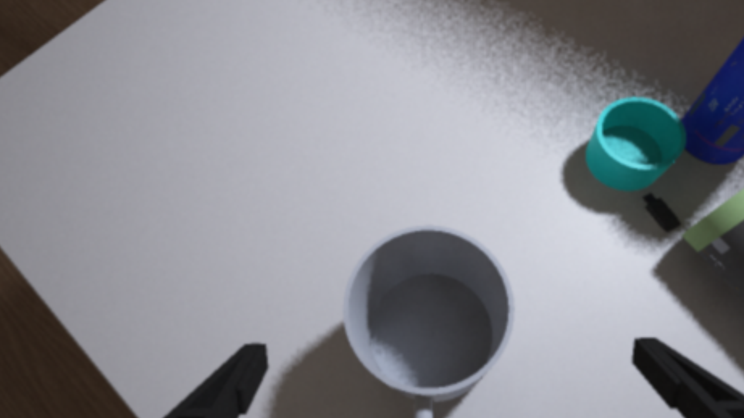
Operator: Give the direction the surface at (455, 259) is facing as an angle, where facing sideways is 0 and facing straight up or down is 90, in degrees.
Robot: around 1°
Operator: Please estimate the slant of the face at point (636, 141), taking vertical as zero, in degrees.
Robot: around 90°
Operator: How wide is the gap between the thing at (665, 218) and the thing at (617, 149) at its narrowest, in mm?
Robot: around 6mm
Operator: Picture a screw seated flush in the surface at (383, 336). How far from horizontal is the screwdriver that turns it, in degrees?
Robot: around 90°
